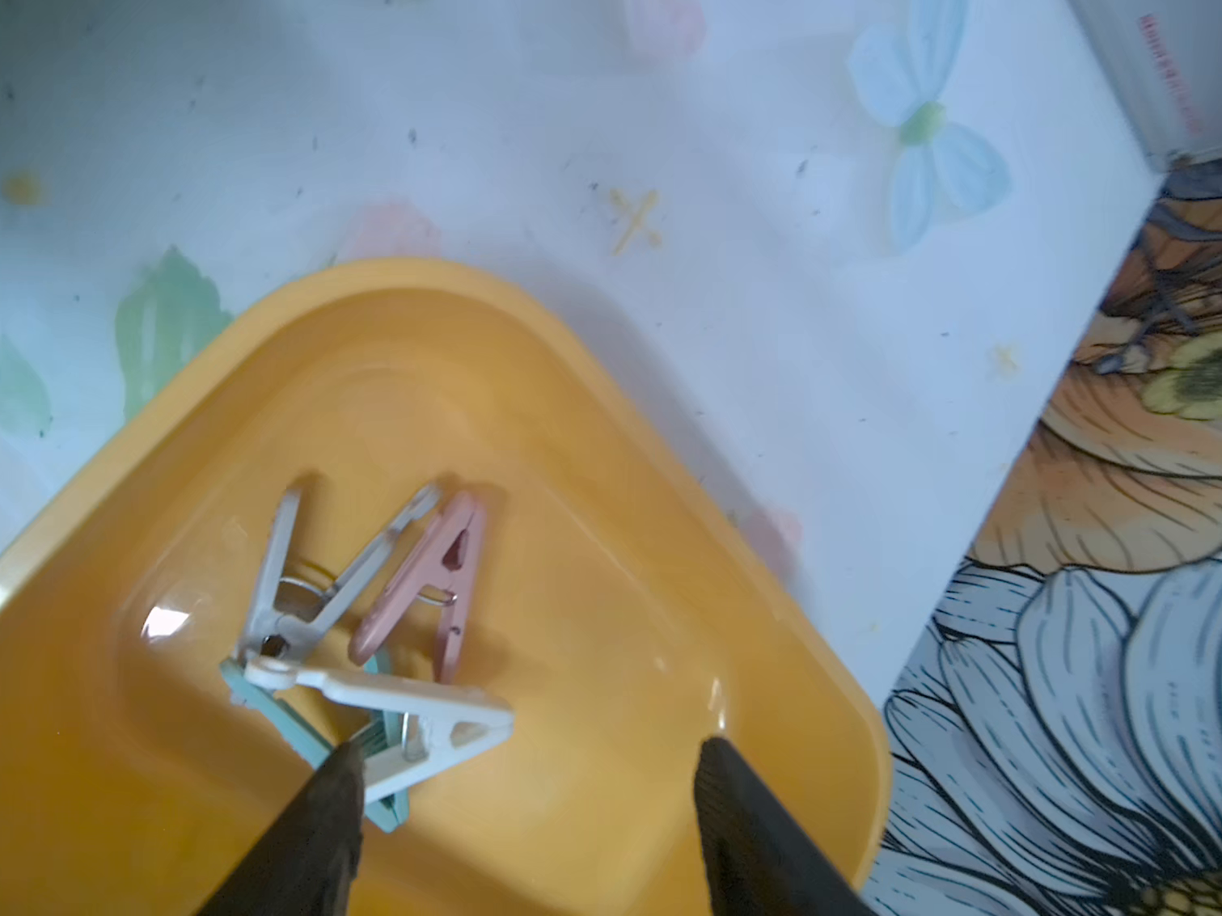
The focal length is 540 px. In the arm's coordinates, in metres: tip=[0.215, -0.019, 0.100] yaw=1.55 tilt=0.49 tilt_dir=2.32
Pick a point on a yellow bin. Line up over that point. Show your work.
Yellow bin: pixel (137, 779)
Going straight down, the gripper lands at: (443, 594)
Gap right in the picture ≈ -0.084 m
Gap up in the picture ≈ -0.041 m
Picture right, in the arm's axes = (cos(yaw), sin(yaw)) = (cos(1.55), sin(1.55)) = (0.021, 1.000)
Picture up, in the arm's axes = (-sin(yaw), cos(yaw)) = (-1.000, 0.021)
Move = gap right · picture right + gap up · picture up = -0.084 · (0.021, 1.000) + (-0.041) · (-1.000, 0.021) = (0.039, -0.085) m
Target = tip + move = (0.215, -0.019) + (0.039, -0.085) = (0.254, -0.104) m
Distance to move = √(0.039² + (-0.085)²) = 0.094 m
Lined up to begin with (within 0.02 m)? 0.094 ≥ 0.02, so no
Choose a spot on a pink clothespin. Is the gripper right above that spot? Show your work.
Pink clothespin: pixel (440, 563)
Going straight down, the gripper lands at: (443, 594)
Gap right in the picture ≈ -0.001 m
Gap up in the picture ≈ 0.009 m
Picture right, in the arm's axes = (cos(yaw), sin(yaw)) = (cos(1.55), sin(1.55)) = (0.021, 1.000)
Picture up, in the arm's axes = (-sin(yaw), cos(yaw)) = (-1.000, 0.021)
Move = gap right · picture right + gap up · picture up = -0.001 · (0.021, 1.000) + 0.009 · (-1.000, 0.021) = (-0.009, -0.001) m
Target = tip + move = (0.215, -0.019) + (-0.009, -0.001) = (0.206, -0.020) m
Distance to move = √((-0.009)² + (-0.001)²) = 0.009 m
Lined up (within 0.02 m)? 0.009 < 0.02, so yes
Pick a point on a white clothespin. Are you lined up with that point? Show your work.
White clothespin: pixel (461, 719)
Going straight down, the gripper lands at: (443, 594)
Gap right in the picture ≈ 0.003 m
Gap up in the picture ≈ -0.031 m
Picture right, in the arm's axes = (cos(yaw), sin(yaw)) = (cos(1.55), sin(1.55)) = (0.021, 1.000)
Picture up, in the arm's axes = (-sin(yaw), cos(yaw)) = (-1.000, 0.021)
Move = gap right · picture right + gap up · picture up = 0.003 · (0.021, 1.000) + (-0.031) · (-1.000, 0.021) = (0.031, 0.002) m
Target = tip + move = (0.215, -0.019) + (0.031, 0.002) = (0.246, -0.017) m
Distance to move = √(0.031² + 0.002²) = 0.031 m
Lined up (within 0.02 m)? 0.031 ≥ 0.02, so no
